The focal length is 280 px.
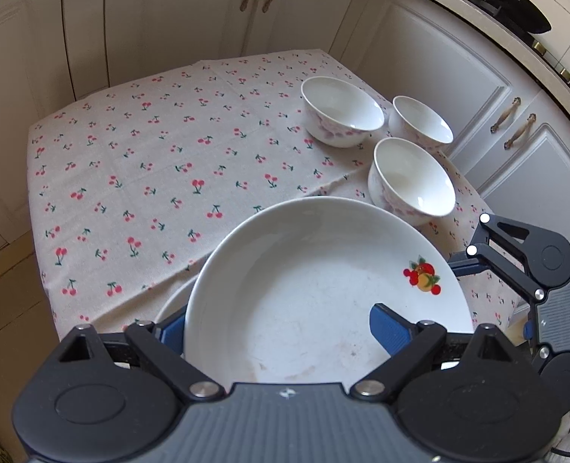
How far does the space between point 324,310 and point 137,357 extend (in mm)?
108

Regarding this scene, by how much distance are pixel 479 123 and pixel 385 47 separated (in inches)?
14.71

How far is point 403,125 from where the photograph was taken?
0.34 m

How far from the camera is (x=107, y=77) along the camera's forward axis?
46.0 cm

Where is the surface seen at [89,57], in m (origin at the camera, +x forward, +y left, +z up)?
(0.386, 0.401, 0.360)

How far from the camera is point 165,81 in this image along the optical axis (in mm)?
329

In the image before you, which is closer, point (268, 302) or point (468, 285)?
point (268, 302)

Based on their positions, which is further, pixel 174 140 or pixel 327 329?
pixel 174 140

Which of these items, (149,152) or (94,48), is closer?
(149,152)

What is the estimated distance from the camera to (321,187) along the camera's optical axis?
0.945 ft

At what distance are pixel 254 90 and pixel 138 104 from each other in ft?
0.53

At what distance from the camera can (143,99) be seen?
303 millimetres

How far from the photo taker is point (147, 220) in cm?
22.8

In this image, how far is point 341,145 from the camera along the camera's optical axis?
12.74 inches

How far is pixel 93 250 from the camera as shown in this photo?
201 millimetres

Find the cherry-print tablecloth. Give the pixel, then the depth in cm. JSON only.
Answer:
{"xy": [147, 168], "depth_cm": 25.4}

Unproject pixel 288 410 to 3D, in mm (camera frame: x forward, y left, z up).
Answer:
(53, -1, -39)

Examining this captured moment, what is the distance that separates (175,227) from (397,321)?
19.3 cm
